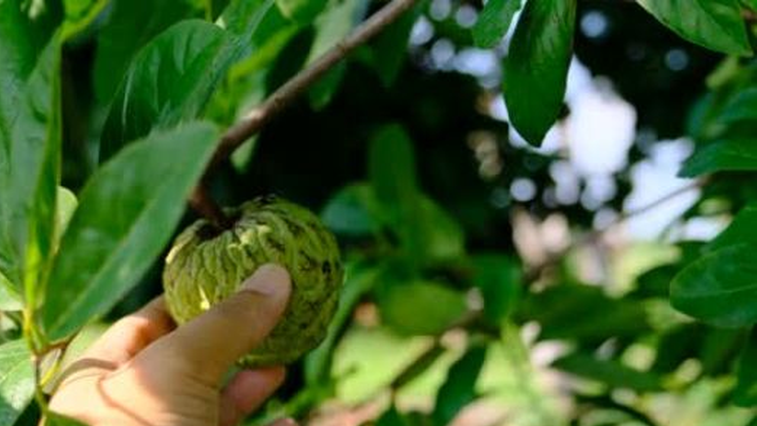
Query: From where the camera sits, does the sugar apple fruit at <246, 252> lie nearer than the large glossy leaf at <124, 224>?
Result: no
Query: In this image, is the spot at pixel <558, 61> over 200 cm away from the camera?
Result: no
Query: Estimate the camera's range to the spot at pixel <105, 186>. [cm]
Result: 69.0 cm
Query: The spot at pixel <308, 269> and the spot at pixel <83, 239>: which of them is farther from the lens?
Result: the spot at pixel <308, 269>
